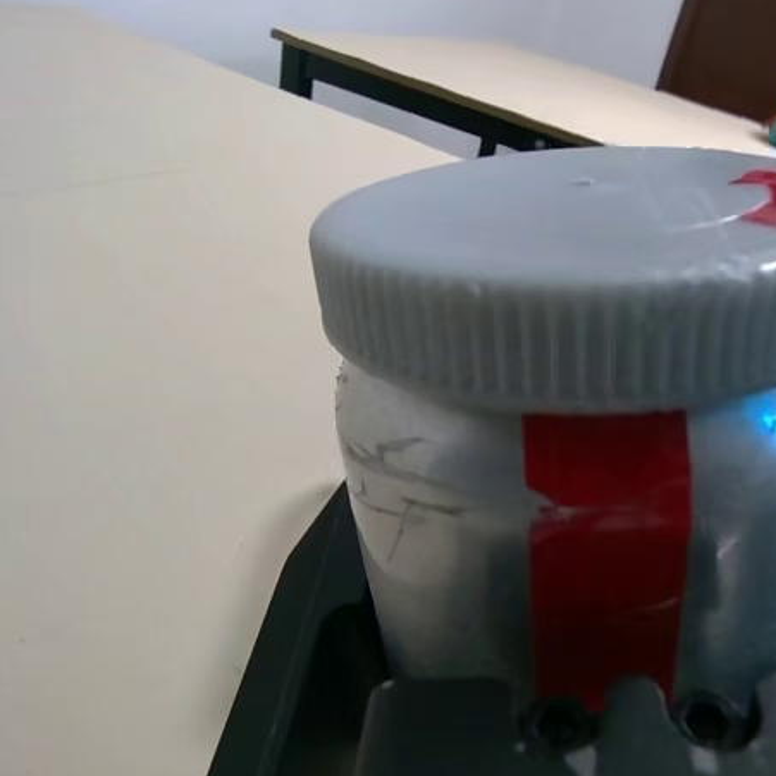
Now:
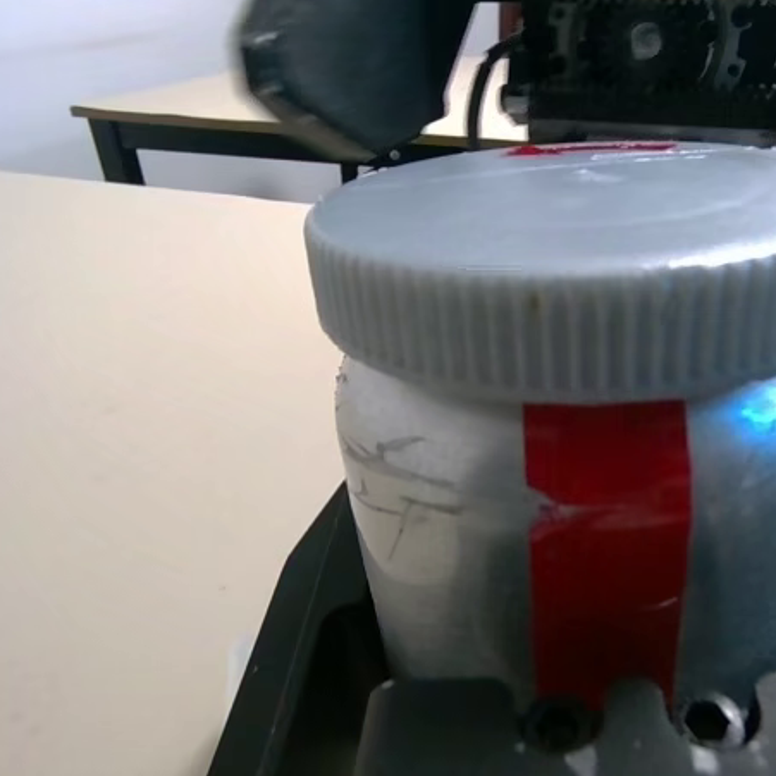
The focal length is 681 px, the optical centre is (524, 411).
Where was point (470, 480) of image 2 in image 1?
moved
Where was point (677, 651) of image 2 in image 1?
on the gripper
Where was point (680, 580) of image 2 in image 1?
on the gripper
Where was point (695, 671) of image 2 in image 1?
on the gripper
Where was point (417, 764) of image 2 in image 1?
on the gripper
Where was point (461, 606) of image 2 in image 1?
on the gripper
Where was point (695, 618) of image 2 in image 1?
on the gripper
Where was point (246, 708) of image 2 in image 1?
on the gripper
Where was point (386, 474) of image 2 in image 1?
on the gripper
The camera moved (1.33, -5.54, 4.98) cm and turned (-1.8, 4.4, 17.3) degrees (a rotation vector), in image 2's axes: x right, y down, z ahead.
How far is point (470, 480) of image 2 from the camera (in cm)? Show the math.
Same point in image 1: it moved, so can't triangulate
Estimated depth ≈ 6.5 cm
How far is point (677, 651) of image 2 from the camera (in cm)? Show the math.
Same point in image 1: it moves with the camera, so can't triangulate
Estimated depth ≈ 6.9 cm
